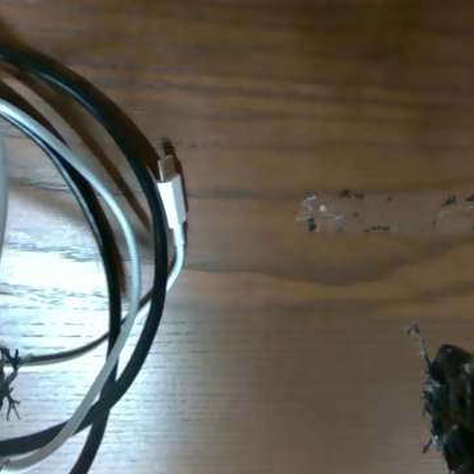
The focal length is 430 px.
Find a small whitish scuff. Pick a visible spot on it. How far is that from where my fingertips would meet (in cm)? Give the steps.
Where the fingertips would meet: at (204, 391), depth ~ 9.5 cm
Small whitish scuff: at (345, 211), depth ~ 15.9 cm
Forward = object depth - fingertip depth = 15.9 - 9.5 = 6.4 cm
Right of the fingertips ~ 5.3 cm
Down from the fingertips ~ -4.4 cm
Total distance = sqrt(forward**2 + right**2 + down**2) = sqrt(6.4**2 + 5.3**2 + (-4.4)**2) = 9.4 cm
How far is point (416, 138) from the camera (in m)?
0.150
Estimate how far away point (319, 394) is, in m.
0.197
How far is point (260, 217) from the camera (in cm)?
15.7
